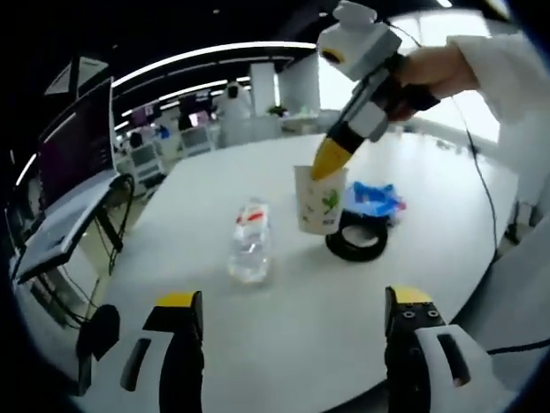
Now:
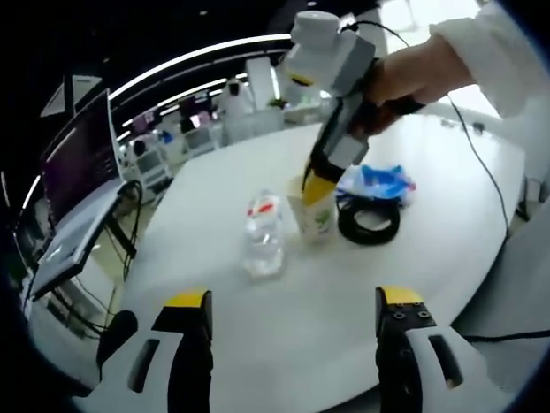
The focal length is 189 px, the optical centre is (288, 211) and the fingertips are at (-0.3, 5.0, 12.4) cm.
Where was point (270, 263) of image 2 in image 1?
[255, 272]
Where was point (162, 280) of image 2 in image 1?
[147, 277]
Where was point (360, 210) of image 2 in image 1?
[349, 225]
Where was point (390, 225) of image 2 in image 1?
[377, 242]
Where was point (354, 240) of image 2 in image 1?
[340, 255]
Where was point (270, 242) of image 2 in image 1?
[256, 251]
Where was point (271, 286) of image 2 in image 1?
[256, 295]
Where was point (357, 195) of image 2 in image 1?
[347, 210]
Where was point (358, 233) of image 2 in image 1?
[345, 248]
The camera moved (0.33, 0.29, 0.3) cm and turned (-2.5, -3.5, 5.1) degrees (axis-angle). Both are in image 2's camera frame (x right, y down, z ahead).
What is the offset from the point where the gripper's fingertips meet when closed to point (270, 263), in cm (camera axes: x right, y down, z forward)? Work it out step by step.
In image 1: (255, 272)
Lens distortion: small
With the camera's turn undone = (255, 272) rotated by (2.5, 3.5, -5.1) degrees = (272, 265)
Parallax in x = 272 - 270 = 2 px, too small to triangulate
Depth ~ 25.0 cm
Right of the camera ~ -2.5 cm
Down from the camera ~ 7.2 cm
From the fingertips = (right, down, depth) - fingertips = (-2.5, 7.2, 25.0) - (-0.3, 5.0, 12.4) = (-2.2, 2.2, 12.6) cm
Between the fingers? no
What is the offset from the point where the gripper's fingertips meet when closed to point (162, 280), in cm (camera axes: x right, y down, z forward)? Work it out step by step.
In image 1: (147, 277)
Lens distortion: too large to triangulate
Depth ~ 24.8 cm
Right of the camera ~ -21.2 cm
Down from the camera ~ 11.6 cm
From the fingertips = (right, down, depth) - fingertips = (-21.2, 11.6, 24.8) - (-0.3, 5.0, 12.4) = (-20.9, 6.6, 12.4) cm
Between the fingers? no
